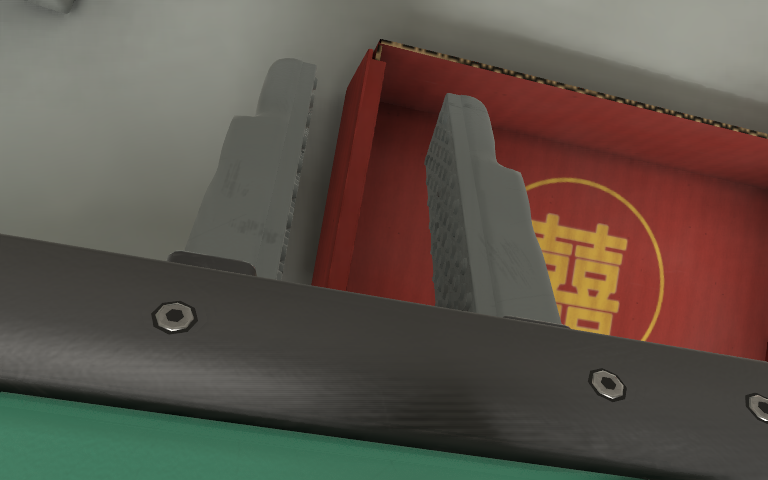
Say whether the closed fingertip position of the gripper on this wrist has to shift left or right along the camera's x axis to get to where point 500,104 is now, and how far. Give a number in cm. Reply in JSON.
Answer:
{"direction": "right", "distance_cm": 4.6}

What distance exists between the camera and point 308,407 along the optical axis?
6.7cm

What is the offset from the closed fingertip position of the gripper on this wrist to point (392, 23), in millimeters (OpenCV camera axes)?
(6, -57, 106)

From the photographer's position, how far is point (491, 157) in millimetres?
139

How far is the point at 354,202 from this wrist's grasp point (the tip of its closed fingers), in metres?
0.050

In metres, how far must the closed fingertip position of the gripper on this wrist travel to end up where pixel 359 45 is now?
0.113

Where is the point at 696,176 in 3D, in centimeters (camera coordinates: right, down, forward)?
(13.8, -2.8, 29.2)

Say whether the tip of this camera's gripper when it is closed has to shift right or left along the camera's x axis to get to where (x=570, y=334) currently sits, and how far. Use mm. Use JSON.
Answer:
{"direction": "right", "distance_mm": 26}

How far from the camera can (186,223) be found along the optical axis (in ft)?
0.819

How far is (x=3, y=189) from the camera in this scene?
23.7 centimetres

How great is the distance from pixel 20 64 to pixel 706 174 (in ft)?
0.920

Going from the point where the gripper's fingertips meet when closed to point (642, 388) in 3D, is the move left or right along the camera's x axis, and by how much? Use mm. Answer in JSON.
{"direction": "right", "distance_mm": 33}

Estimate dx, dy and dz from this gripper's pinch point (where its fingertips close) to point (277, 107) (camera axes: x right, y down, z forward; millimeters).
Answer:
(-19, 4, -28)

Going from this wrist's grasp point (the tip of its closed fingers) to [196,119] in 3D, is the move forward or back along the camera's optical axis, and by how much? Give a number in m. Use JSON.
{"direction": "forward", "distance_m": 0.089}

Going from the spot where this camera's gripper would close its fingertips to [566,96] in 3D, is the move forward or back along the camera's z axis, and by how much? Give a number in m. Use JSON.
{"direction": "forward", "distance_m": 0.069}

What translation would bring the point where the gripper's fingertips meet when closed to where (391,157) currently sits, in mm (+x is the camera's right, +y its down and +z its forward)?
(5, -2, 102)

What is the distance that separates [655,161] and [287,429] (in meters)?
0.257

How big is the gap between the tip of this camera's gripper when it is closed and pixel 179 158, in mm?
115

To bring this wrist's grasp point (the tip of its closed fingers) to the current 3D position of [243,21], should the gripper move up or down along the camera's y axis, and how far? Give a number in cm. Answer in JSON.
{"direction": "up", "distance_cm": 5.4}
